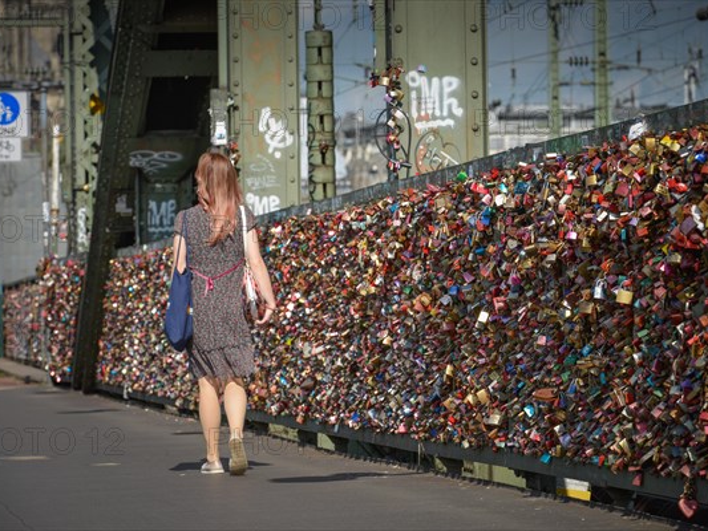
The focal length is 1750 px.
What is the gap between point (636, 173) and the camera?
22.4 ft

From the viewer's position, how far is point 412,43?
1275cm

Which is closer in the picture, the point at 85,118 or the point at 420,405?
the point at 420,405

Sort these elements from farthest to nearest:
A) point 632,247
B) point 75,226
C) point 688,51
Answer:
point 688,51, point 75,226, point 632,247

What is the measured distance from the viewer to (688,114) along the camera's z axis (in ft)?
21.5

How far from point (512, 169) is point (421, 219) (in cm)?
125

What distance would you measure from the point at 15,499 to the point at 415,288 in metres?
2.46

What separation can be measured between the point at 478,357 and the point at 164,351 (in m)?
8.61

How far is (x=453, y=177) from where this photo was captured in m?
9.18

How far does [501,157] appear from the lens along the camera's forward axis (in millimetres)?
8499

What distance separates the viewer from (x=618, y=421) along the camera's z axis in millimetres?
7088

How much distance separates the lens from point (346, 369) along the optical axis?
10.9m

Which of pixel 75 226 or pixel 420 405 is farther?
pixel 75 226

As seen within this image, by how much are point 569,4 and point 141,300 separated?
101ft

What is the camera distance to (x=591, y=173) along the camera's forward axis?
23.9 ft

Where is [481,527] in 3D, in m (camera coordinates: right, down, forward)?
(0.52, 1.07, 7.16)

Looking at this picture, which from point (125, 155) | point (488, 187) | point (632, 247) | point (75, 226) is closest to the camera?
point (632, 247)

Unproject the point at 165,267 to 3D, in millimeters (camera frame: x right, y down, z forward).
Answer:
(-1770, 19, 16454)

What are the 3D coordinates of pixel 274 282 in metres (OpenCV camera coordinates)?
(-0.59, 0.12, 12.89)

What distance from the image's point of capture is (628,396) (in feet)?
22.8

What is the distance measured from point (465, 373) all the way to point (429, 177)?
1.30 metres

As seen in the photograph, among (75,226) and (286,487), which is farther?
(75,226)

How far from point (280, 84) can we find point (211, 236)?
7997 millimetres
